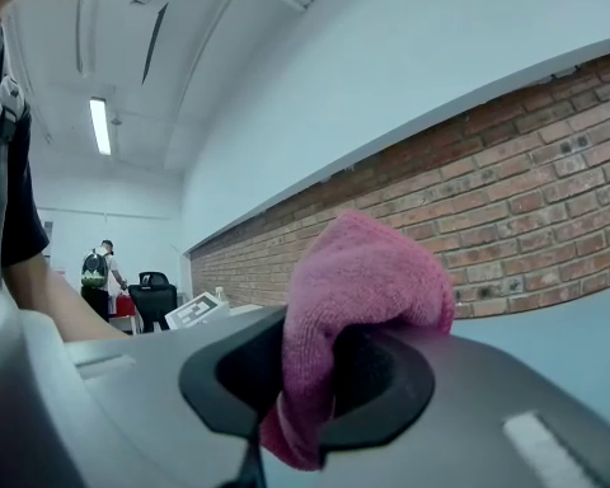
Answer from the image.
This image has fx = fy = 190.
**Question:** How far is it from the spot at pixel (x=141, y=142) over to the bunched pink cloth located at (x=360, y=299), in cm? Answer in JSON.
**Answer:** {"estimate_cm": 411.5}

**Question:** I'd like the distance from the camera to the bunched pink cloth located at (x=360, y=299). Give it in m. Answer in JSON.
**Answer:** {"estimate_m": 0.073}

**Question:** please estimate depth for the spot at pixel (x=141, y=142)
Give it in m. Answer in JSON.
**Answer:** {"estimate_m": 2.463}

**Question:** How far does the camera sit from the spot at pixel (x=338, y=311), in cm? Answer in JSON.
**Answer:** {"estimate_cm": 7.4}

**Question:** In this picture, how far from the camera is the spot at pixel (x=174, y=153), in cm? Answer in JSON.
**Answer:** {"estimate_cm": 293.3}

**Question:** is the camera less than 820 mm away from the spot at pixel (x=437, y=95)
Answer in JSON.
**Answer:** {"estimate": true}

